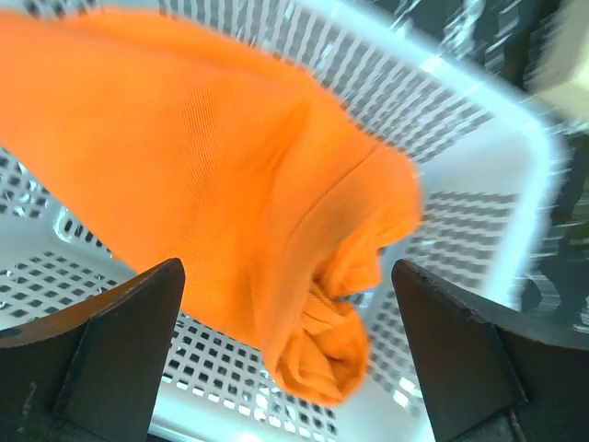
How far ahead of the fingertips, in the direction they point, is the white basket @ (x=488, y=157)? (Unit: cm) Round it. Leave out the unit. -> 11
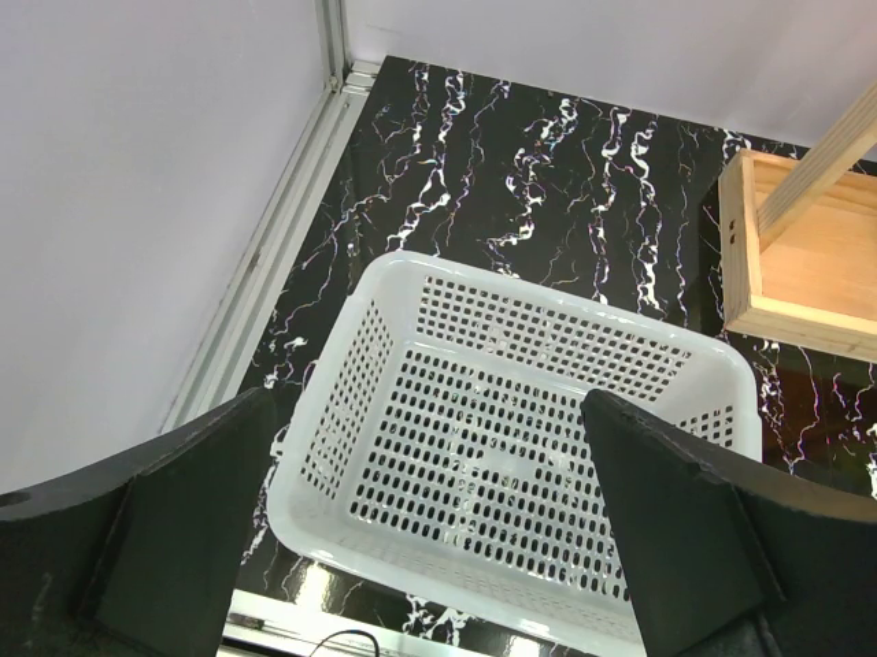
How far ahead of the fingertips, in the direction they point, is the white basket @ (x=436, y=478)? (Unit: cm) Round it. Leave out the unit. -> 13
